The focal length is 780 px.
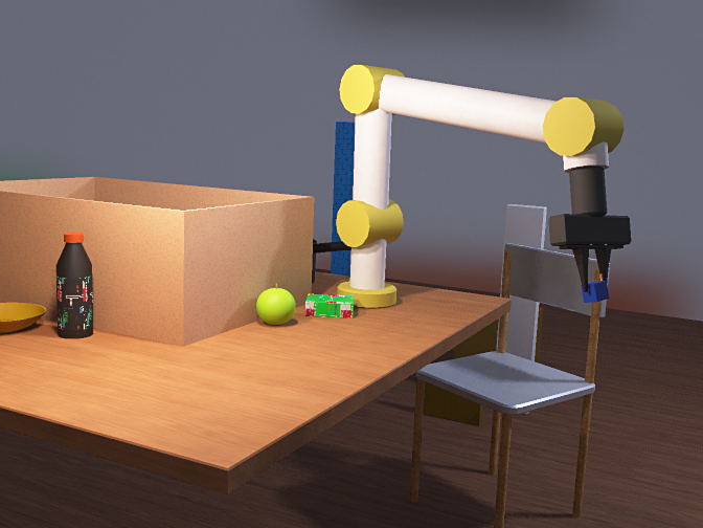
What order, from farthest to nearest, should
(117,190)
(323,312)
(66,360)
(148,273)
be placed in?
1. (117,190)
2. (323,312)
3. (148,273)
4. (66,360)

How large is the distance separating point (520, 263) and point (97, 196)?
1.43 m

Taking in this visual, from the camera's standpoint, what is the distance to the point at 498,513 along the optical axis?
227.7 centimetres

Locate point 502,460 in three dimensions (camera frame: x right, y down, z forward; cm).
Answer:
(44.0, 57.0, 224.8)

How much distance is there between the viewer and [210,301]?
1326mm

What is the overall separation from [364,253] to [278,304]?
0.27m

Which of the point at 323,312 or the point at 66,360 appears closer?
the point at 66,360

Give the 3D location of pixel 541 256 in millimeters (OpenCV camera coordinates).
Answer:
(634, -26, 2576)

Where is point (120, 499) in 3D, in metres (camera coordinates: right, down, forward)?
(-0.749, 0.763, 2.566)

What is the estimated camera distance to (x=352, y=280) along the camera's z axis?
162.3 centimetres

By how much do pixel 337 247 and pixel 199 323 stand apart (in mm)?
519

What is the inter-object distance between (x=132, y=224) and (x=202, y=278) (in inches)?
5.62

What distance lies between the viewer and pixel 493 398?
226.9 cm

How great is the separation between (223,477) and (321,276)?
1101 millimetres

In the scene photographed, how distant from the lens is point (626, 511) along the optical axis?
2572mm

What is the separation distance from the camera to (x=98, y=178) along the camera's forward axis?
1848 millimetres

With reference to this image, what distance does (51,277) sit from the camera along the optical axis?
1397mm

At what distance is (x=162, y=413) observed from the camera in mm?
984

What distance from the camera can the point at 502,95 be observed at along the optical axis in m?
1.36

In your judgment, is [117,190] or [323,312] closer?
[323,312]

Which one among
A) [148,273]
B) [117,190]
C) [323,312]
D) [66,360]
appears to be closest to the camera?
[66,360]

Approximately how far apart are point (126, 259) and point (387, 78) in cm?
60.8
